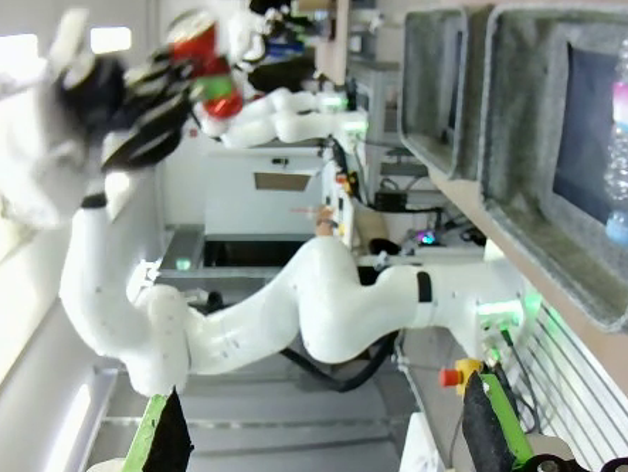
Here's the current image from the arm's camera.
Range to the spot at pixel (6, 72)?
I'd estimate 2.34 meters.

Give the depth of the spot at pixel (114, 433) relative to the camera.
Roughly 3.13 meters from the viewpoint.

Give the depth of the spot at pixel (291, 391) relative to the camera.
3.93 meters, roughly.

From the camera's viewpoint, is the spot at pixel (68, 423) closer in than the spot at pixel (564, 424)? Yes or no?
no

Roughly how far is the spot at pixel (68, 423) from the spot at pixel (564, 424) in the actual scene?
The distance is about 3.01 meters.

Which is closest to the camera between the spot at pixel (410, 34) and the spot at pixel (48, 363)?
Going with the spot at pixel (410, 34).

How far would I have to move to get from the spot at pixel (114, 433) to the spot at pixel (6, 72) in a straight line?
roughly 2.36 meters

